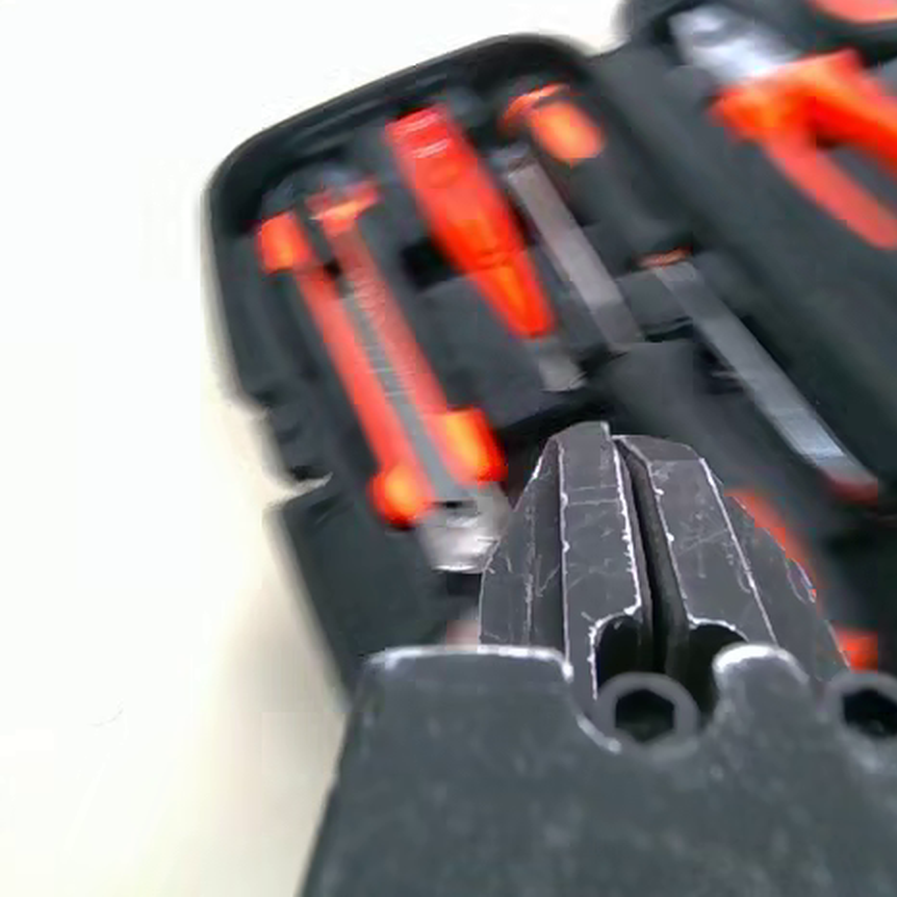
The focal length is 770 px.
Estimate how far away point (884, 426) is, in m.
0.183
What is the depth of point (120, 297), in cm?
26.6
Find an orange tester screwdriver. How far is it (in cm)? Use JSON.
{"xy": [478, 233], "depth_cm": 23.2}
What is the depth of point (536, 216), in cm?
23.5
